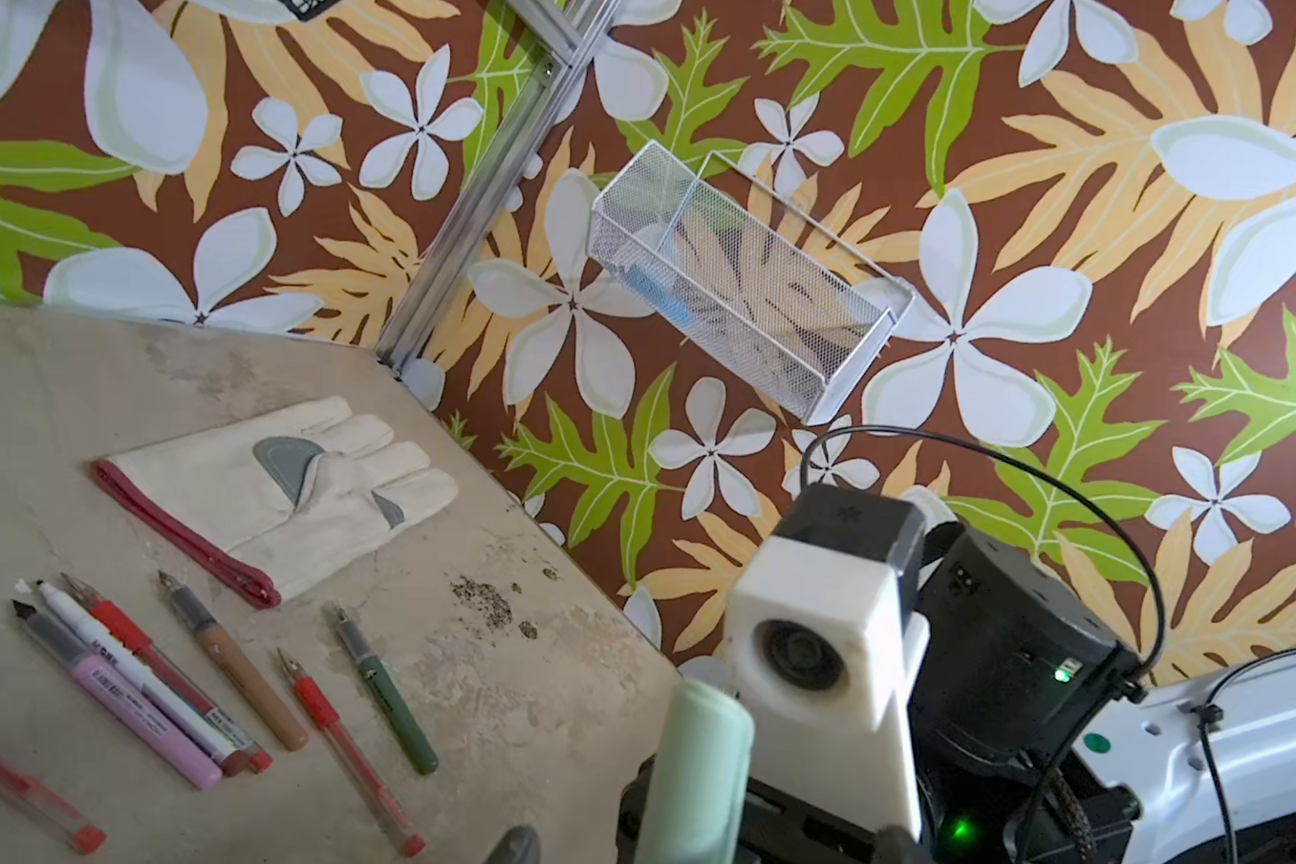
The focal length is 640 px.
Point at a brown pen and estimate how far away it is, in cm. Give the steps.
Pixel: (209, 634)
Opposite edges: (159, 571), (301, 746)
Apparent size = sqrt((301 - 159)**2 + (746 - 571)**2) = 225 px
Actual size ~ 12.5 cm
Depth = focal length * actual size / apparent size = 640 * 12.5 / 225 = 35.6 cm
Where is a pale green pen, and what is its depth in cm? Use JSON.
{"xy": [694, 788], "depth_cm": 9.1}
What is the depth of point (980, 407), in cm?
61.7
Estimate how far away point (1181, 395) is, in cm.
56.7
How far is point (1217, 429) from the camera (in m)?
0.562
